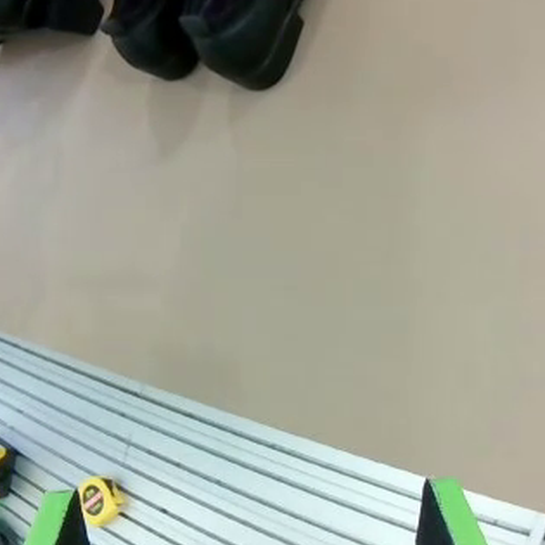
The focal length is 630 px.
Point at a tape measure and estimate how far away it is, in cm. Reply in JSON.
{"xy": [101, 497], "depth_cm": 74.6}
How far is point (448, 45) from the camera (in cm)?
44.2
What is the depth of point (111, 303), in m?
0.61
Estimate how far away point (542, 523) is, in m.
0.48
